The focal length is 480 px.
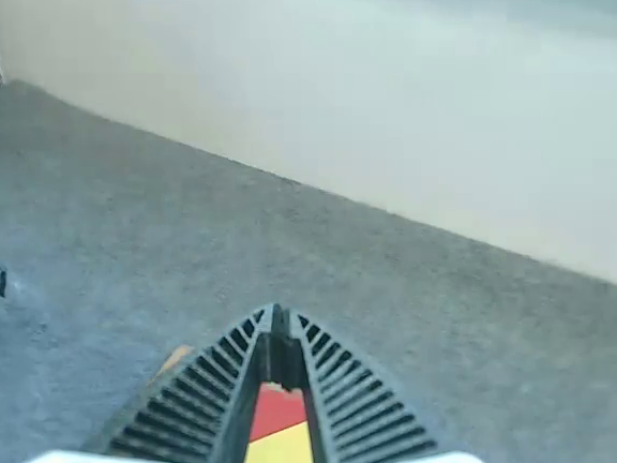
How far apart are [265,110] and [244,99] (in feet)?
0.089

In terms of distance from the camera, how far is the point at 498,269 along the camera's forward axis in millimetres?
444

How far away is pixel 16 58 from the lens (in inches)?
25.99

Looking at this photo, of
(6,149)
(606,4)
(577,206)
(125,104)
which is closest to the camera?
(606,4)

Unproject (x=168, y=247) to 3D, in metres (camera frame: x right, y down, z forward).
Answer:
(-0.121, 0.013, 0.418)

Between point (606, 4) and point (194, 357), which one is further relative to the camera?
point (606, 4)

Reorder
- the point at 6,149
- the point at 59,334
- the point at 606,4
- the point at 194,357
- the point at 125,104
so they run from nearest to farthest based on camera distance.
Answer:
1. the point at 194,357
2. the point at 59,334
3. the point at 606,4
4. the point at 6,149
5. the point at 125,104

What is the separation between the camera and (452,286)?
1.367 ft

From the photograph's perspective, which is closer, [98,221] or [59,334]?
[59,334]

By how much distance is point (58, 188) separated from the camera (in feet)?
1.562

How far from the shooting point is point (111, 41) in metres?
0.573

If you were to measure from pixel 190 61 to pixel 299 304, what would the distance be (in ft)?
1.045

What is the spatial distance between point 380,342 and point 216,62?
347 millimetres

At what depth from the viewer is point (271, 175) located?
0.544 metres

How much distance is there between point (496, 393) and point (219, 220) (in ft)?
0.910

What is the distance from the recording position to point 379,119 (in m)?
0.470

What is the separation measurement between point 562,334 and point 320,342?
13.37 inches

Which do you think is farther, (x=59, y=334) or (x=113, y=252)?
(x=113, y=252)

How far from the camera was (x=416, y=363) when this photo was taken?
341 mm

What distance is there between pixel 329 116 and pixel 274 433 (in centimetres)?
32.0

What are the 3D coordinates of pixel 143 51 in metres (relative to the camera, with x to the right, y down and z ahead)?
(-0.191, -0.207, 0.559)

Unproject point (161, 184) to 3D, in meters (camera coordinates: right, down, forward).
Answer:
(-0.152, -0.048, 0.501)

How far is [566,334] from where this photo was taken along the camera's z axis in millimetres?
381
